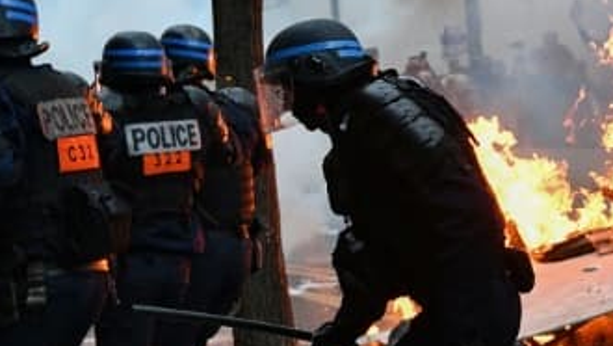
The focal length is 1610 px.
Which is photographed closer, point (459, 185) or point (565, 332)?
point (459, 185)

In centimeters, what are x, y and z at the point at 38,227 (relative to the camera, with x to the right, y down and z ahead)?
(-86, 18, 516)

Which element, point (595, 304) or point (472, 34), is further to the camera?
point (472, 34)

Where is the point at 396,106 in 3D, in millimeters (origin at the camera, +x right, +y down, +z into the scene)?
(248, -182, 4434)

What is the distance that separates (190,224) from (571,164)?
12.8m

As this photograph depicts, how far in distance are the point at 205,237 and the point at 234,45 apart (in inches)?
64.9

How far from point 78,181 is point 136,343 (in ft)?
3.54

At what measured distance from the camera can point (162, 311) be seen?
216 inches

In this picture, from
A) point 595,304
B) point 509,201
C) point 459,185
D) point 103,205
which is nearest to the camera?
point 459,185

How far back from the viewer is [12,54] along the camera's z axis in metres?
5.33

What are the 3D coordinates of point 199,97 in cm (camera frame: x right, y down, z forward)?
(-46, -32, 689)

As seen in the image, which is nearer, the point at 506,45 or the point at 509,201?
the point at 509,201

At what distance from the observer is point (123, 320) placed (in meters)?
6.14

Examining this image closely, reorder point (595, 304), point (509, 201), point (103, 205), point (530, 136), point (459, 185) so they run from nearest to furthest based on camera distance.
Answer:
point (459, 185)
point (103, 205)
point (595, 304)
point (509, 201)
point (530, 136)

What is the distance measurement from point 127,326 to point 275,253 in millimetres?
2345

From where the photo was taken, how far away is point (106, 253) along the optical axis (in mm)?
5239

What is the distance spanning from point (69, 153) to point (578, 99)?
52.1 ft

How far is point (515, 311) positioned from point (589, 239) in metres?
4.79

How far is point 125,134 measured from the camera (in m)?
6.42

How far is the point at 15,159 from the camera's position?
509 centimetres

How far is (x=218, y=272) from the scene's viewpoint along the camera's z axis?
704 cm

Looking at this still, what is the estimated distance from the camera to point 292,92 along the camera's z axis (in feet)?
15.6

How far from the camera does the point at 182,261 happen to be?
6.54 meters
